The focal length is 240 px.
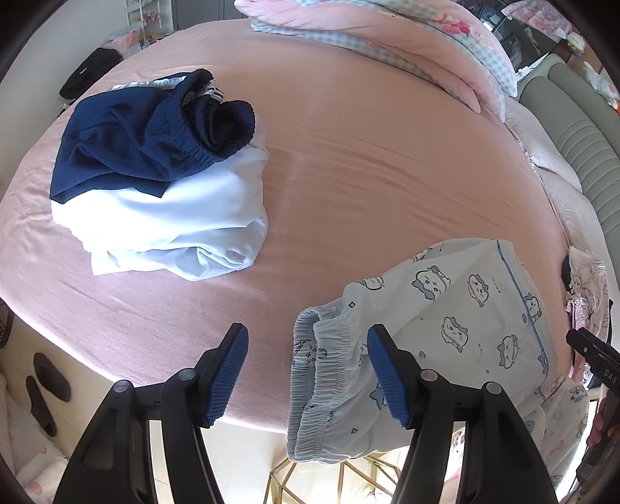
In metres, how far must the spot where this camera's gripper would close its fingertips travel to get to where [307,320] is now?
0.055

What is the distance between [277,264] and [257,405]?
126mm

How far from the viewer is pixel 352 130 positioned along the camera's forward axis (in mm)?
320

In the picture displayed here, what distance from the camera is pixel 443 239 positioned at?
0.256 m

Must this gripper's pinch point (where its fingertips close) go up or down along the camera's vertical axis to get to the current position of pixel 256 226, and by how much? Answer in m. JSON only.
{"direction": "up", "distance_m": 0.067}

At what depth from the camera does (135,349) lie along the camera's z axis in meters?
0.166

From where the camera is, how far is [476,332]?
0.194 m

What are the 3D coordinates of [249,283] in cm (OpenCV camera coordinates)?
(-5.2, 1.8, 20.6)

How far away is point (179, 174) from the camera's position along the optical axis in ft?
0.420

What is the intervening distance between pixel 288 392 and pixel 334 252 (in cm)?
13.4

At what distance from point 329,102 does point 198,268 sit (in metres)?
0.362

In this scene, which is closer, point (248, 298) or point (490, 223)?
point (248, 298)

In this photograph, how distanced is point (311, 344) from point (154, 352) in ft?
0.459

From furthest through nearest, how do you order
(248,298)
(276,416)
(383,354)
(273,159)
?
(273,159), (248,298), (276,416), (383,354)

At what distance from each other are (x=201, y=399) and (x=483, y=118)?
0.889 m

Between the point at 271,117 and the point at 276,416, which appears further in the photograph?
the point at 271,117

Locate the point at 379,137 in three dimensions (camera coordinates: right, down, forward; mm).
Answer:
(112, -197, 323)

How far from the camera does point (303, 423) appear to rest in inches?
5.10

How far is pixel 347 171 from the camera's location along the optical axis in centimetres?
27.9

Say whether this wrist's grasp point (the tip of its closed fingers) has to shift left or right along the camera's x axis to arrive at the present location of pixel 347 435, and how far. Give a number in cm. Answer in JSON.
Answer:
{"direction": "right", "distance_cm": 2.7}

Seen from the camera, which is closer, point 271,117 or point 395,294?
point 395,294

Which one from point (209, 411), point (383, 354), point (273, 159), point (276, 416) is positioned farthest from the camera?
point (273, 159)

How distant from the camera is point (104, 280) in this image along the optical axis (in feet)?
0.606

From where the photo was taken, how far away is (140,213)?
14.3cm

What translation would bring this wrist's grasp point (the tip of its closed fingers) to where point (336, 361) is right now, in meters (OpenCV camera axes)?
(0.019, 0.029, 0.016)

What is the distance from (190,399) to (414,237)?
0.258 meters

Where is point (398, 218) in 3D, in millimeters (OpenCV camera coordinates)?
(105, -52, 258)
